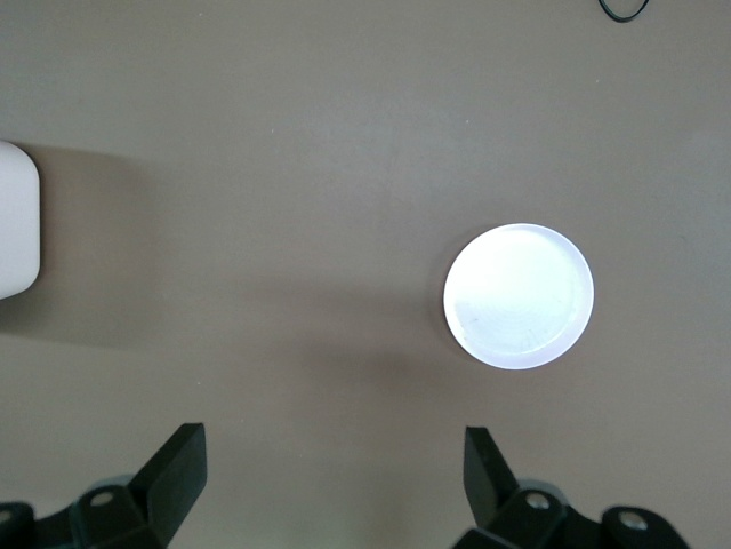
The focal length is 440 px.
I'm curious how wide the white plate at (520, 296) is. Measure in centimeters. 18.7 centimeters
